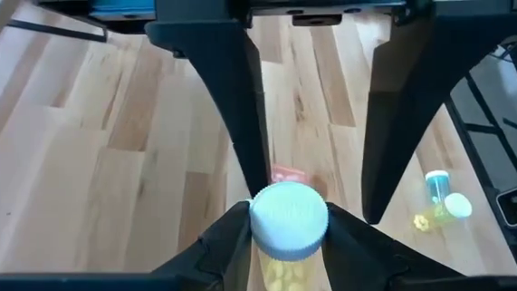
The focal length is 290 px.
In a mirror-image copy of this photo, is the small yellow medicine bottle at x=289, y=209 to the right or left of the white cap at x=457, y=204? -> right
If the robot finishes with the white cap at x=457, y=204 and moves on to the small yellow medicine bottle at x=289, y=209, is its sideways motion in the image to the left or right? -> left
